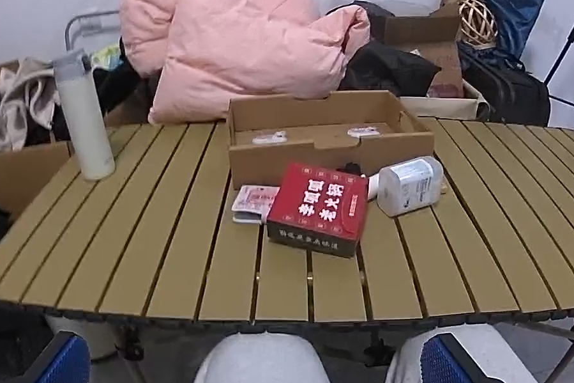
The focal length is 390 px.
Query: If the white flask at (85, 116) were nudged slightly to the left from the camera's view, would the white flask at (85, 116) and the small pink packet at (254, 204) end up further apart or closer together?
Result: Further apart.
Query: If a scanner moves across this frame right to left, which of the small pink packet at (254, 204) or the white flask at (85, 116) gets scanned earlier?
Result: The small pink packet.
